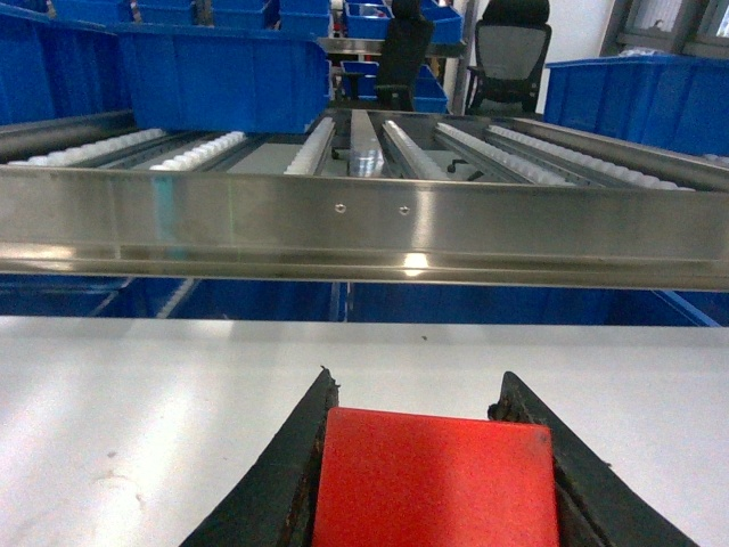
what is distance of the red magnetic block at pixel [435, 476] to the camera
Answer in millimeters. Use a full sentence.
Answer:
Relative to the camera, the red magnetic block at pixel [435, 476] sits at a depth of 66 mm.
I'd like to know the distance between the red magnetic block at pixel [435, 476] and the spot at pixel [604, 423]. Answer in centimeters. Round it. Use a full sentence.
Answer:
The 3D distance between the red magnetic block at pixel [435, 476] and the spot at pixel [604, 423] comes to 42 cm.
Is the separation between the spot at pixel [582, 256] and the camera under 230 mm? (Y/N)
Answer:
N
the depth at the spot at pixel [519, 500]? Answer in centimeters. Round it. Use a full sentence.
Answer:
The distance between the lens and the spot at pixel [519, 500] is 8 cm.
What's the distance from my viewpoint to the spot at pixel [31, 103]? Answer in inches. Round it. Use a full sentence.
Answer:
The camera sees the spot at pixel [31, 103] at a depth of 27 in.
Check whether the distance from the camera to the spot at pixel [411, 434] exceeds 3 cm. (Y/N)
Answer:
Y
